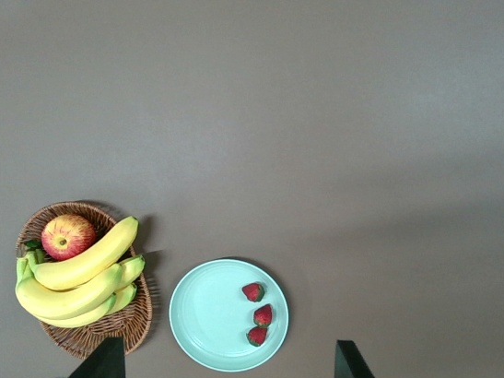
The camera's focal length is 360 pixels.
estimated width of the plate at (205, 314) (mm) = 200
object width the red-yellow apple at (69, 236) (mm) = 75
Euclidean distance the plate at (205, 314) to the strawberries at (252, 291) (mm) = 97
